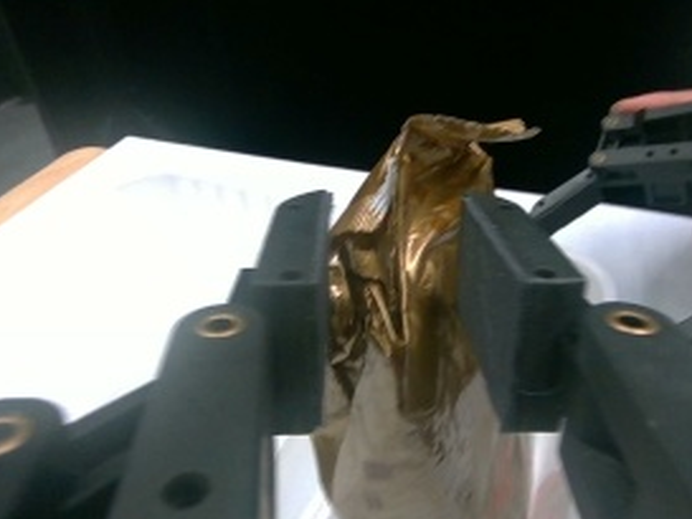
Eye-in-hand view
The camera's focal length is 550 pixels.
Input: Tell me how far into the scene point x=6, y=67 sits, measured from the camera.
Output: Point x=6, y=67 is at a depth of 238.1 cm.
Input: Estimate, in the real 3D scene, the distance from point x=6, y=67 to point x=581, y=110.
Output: In the real scene, point x=6, y=67 and point x=581, y=110 are separated by 240.9 cm, point to point.
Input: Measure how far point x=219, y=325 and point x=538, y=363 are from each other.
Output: distance from point x=219, y=325 to point x=538, y=363 is roughly 5.0 cm
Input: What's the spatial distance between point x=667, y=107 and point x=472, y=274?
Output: Point x=667, y=107 and point x=472, y=274 are 21.9 cm apart.
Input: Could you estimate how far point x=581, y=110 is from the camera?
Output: Point x=581, y=110 appears at a camera distance of 99.8 cm.
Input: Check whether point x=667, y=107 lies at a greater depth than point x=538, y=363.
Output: yes
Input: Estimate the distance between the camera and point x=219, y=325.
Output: The camera depth at point x=219, y=325 is 7.9 cm.
